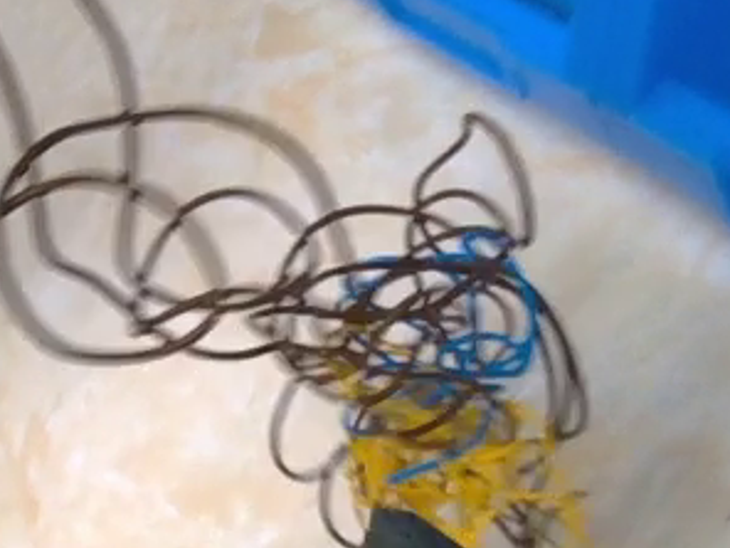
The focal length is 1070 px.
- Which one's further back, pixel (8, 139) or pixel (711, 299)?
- pixel (8, 139)
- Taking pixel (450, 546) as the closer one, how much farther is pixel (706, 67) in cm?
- 19.3 centimetres
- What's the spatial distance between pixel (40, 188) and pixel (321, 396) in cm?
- 20.4 centimetres
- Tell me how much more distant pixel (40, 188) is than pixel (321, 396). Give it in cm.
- 12.5 centimetres
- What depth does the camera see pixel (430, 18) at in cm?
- 37.9 centimetres
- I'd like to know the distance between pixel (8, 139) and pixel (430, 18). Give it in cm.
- 24.5 centimetres
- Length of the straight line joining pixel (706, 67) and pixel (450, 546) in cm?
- 22.7 centimetres
